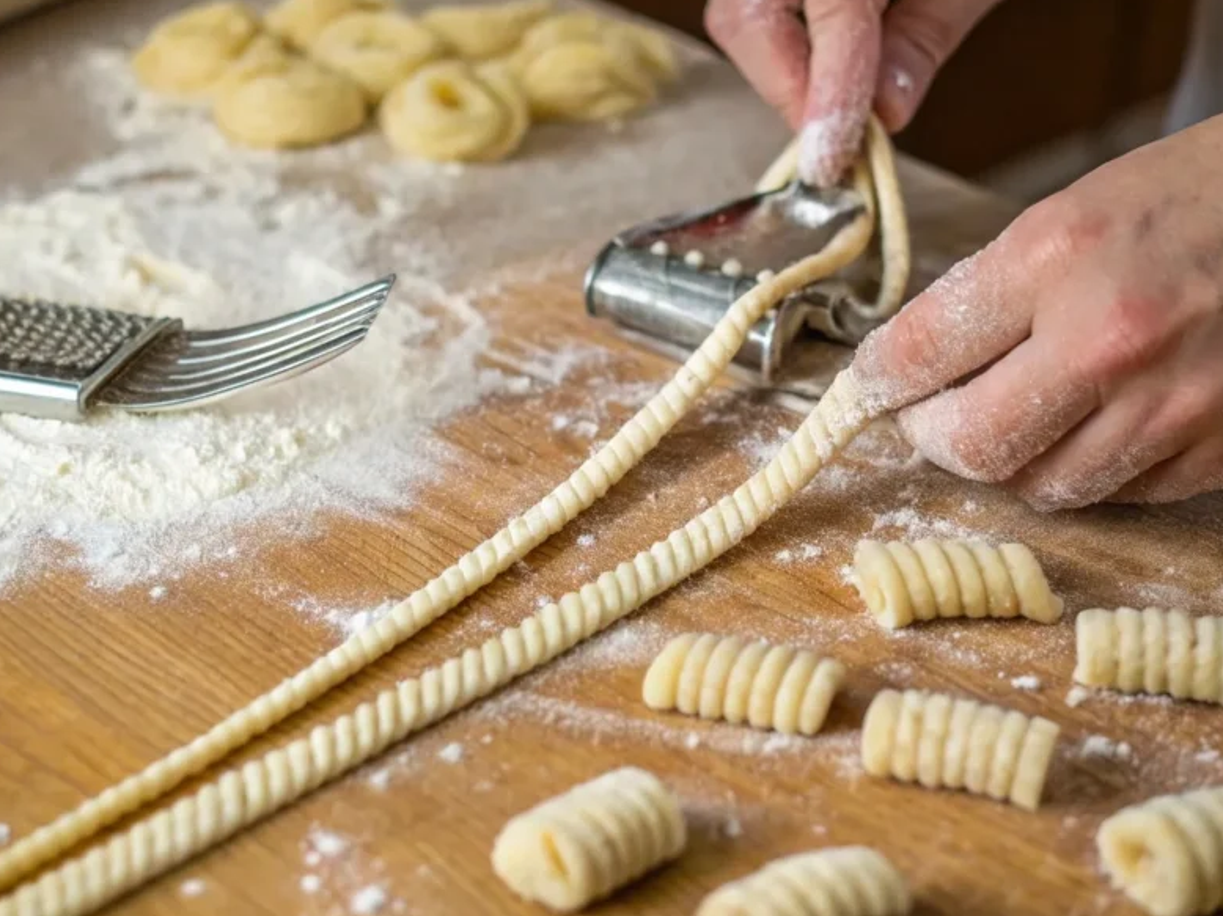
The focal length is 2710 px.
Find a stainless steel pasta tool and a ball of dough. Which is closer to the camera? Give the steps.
Stainless steel pasta tool: pixel (727, 266), depth ≈ 79.2 cm
Ball of dough: pixel (591, 66), depth ≈ 92.1 cm
Depths: 79.2 < 92.1
Closer: stainless steel pasta tool
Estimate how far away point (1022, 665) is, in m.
0.690
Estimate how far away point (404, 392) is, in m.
0.788
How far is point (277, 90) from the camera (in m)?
0.902
